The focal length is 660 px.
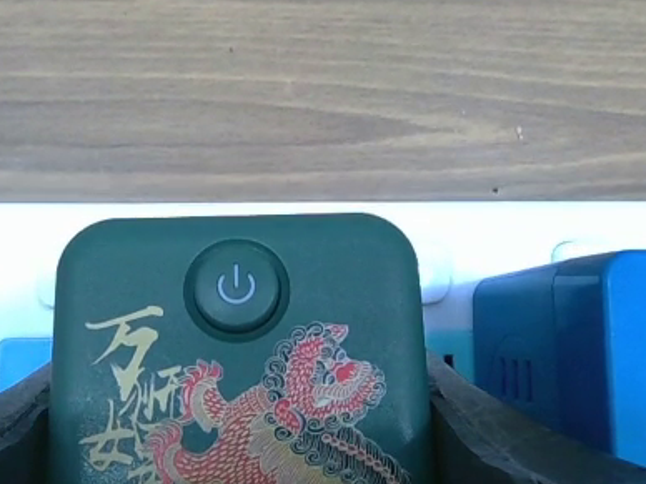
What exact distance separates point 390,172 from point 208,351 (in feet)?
0.38

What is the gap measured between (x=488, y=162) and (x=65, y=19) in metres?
0.13

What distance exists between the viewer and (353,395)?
94mm

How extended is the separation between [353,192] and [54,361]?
0.379 ft

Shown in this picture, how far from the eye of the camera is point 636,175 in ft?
0.67

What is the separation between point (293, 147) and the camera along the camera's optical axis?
0.19m

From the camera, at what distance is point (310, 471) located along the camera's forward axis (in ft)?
0.29

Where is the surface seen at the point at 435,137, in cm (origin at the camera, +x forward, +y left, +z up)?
(19.9, -3.3, 3.1)

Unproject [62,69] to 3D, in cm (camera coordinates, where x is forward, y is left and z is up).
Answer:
(18.8, 7.6, 5.1)

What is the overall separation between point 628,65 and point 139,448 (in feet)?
0.62

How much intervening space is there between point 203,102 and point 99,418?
0.12 m

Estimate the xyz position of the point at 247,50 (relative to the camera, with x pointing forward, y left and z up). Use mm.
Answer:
(196, 23, 57)

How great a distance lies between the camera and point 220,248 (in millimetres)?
96

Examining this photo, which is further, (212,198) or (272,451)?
(212,198)

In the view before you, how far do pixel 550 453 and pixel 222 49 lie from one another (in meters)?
0.15

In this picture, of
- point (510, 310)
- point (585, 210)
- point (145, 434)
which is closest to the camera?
point (145, 434)

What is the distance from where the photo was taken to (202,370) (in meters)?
0.09

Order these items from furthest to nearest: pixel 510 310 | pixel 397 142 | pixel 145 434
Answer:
pixel 397 142 > pixel 510 310 > pixel 145 434

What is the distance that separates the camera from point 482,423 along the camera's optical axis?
0.303 feet

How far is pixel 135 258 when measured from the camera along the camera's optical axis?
9.6 cm

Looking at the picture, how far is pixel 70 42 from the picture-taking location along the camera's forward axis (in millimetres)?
190

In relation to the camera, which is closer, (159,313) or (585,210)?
(159,313)

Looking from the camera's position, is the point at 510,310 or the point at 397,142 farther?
the point at 397,142
